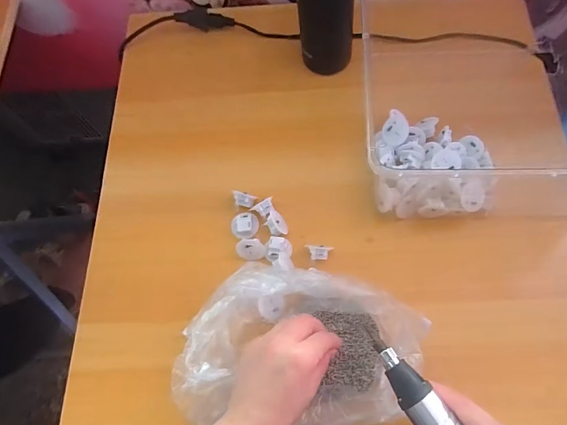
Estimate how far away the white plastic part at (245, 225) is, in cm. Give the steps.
Opposite edges: (231, 225), (259, 225)
Real size ≈ 3.4 cm
Size in the image = 259 - 231 = 28 px
Focal length ≈ 370 px
Depth = focal length * real size / size in the image = 370 * 3.4 / 28 = 44.9 cm
